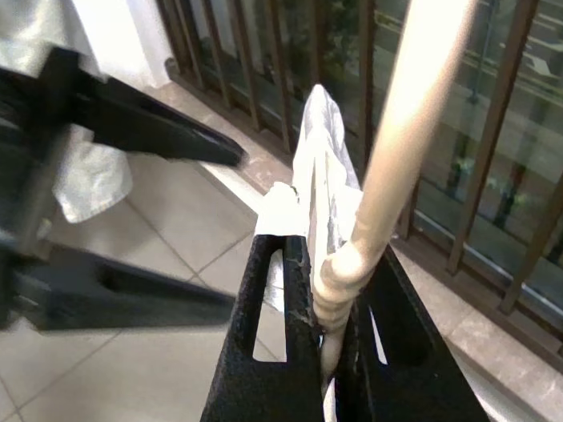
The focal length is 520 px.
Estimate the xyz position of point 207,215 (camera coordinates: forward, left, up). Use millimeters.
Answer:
(1666, 240, -16)

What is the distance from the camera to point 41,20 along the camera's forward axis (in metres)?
0.931

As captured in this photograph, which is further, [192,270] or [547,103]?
[192,270]

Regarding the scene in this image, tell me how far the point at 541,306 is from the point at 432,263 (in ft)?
0.793

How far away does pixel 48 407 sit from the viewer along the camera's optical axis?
4.339 feet

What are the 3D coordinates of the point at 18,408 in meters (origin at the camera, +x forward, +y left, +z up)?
(1.330, 0.689, -0.519)

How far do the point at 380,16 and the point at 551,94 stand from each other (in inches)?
12.64

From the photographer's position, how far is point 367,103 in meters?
1.046

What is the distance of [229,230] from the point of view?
1.618 meters

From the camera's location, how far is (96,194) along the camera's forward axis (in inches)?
48.80

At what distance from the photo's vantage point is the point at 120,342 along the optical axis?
1.418 metres

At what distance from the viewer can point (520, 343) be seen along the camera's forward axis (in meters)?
1.035

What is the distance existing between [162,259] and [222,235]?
0.632 feet

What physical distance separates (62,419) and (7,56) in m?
0.890

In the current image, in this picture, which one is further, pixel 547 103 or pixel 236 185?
pixel 236 185

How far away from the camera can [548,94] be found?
0.729m
